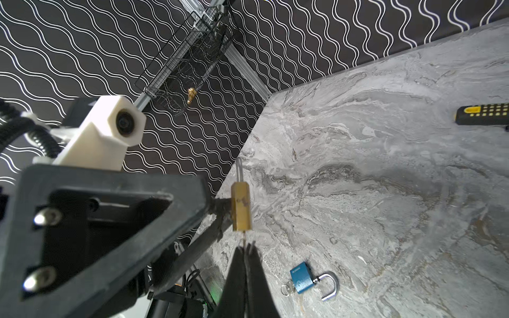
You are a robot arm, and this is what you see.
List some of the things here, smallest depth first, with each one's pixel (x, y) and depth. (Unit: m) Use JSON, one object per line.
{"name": "blue padlock", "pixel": [302, 279], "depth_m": 0.317}
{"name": "black wire basket", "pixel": [172, 80], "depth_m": 0.652}

